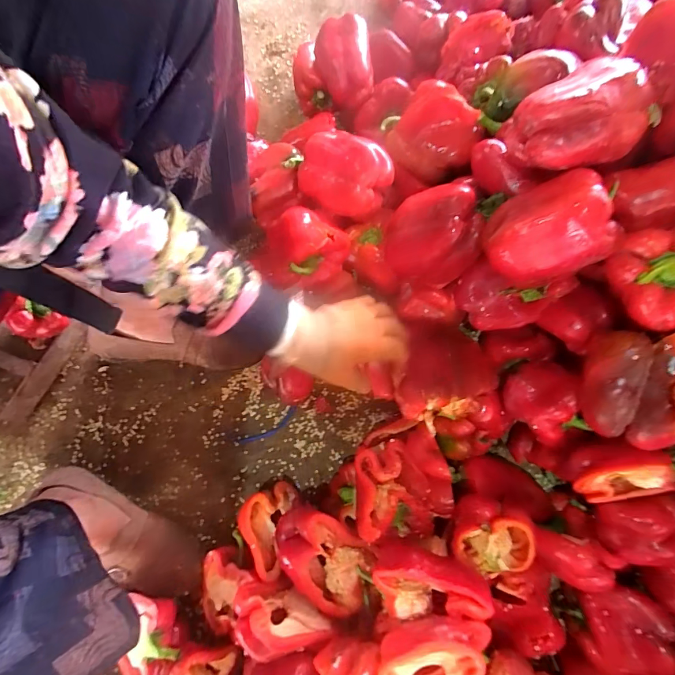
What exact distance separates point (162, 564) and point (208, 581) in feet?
0.21

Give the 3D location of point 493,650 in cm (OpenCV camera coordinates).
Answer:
(18.5, 37.2, 44.1)

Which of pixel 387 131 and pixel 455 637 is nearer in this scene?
pixel 455 637

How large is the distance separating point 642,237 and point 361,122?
44.0 centimetres

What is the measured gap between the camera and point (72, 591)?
0.35m

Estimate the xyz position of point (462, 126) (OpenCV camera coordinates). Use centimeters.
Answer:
(16.3, -27.5, 48.4)

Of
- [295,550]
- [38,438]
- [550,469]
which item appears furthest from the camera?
[38,438]

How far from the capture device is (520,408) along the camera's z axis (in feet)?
1.43

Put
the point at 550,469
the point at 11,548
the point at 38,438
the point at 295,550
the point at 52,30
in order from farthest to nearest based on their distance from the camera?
the point at 38,438 → the point at 550,469 → the point at 295,550 → the point at 11,548 → the point at 52,30

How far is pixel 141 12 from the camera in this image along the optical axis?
232mm

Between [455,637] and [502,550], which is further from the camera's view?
[502,550]

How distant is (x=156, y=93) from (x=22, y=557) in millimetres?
382

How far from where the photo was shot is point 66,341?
54.1 centimetres

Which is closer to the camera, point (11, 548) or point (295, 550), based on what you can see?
point (11, 548)

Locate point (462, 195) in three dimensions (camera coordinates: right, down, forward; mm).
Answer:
(140, -159, 415)

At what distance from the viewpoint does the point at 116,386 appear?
559 millimetres

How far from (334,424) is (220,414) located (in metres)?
0.17

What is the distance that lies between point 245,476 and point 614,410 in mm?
458

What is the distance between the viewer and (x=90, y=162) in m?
0.24

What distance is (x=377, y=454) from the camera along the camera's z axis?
480mm

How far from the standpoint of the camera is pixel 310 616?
41.4 centimetres

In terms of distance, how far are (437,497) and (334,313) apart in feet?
0.89

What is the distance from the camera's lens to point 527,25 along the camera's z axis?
0.54 meters
